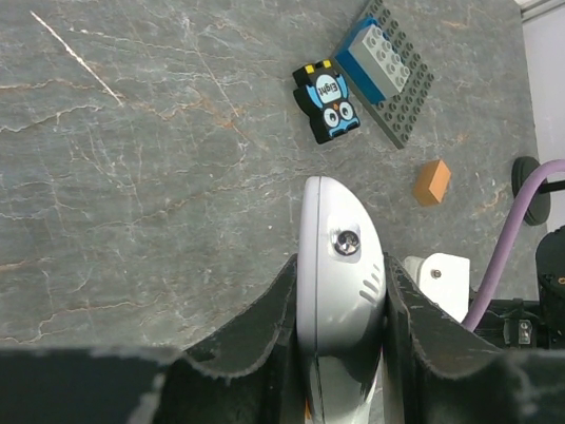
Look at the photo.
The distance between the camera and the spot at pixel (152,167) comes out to 324 mm.
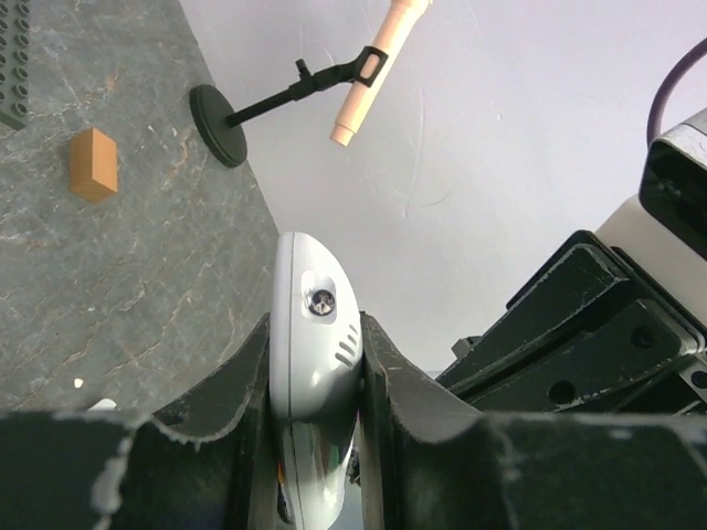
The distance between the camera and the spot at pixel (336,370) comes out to 102 mm.
